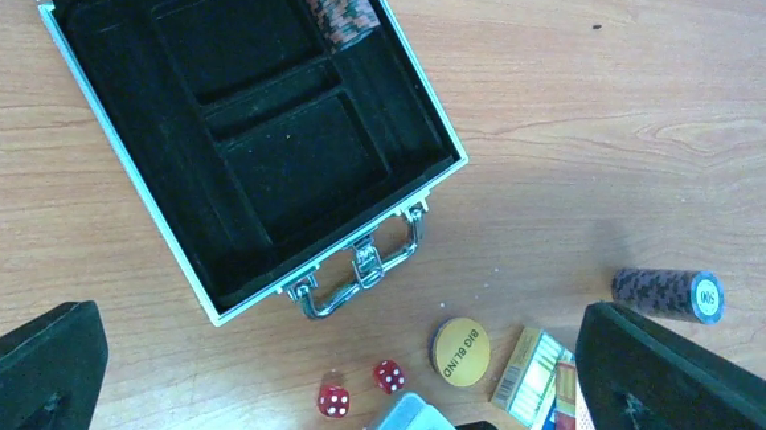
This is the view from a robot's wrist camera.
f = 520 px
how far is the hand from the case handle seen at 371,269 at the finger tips My estimate: 25.8 centimetres.
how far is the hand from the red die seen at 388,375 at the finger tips My estimate: 27.5 centimetres.
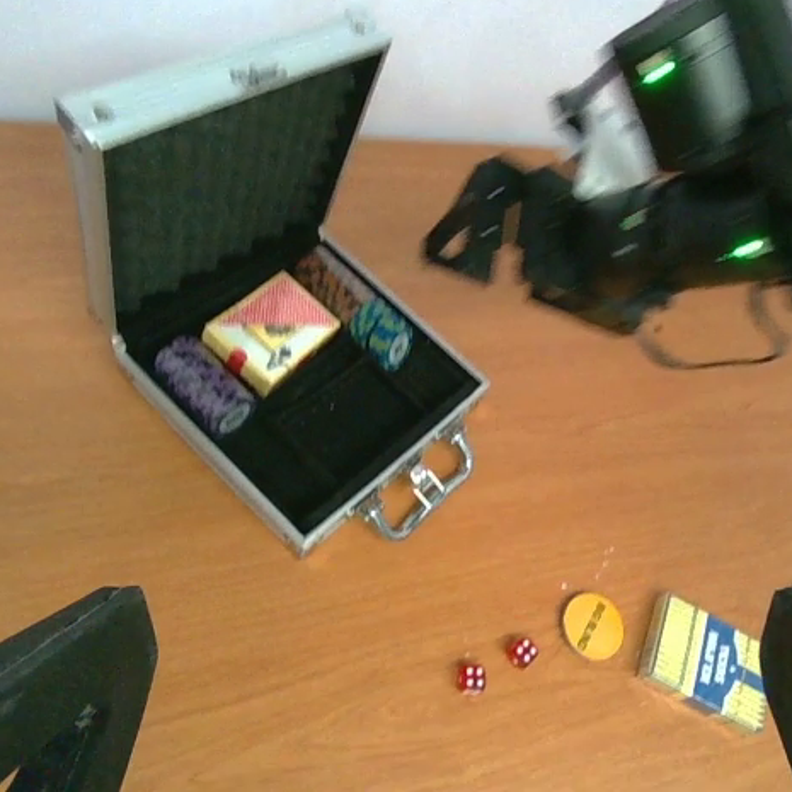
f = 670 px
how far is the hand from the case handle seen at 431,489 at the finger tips My estimate: 42.3 centimetres.
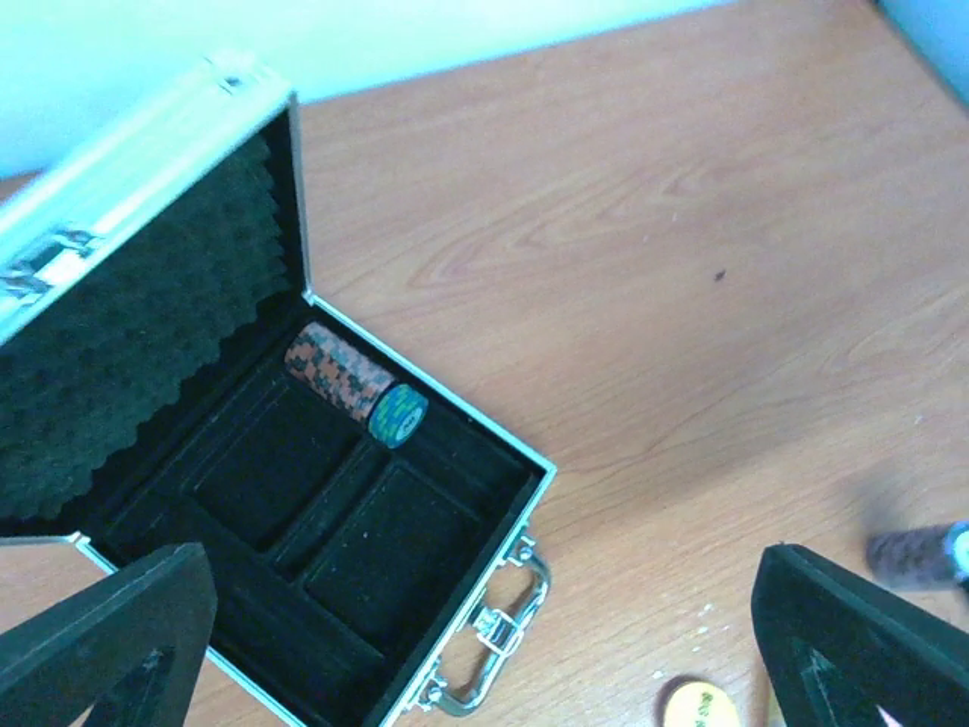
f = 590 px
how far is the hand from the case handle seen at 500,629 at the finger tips My estimate: 29.1 centimetres.
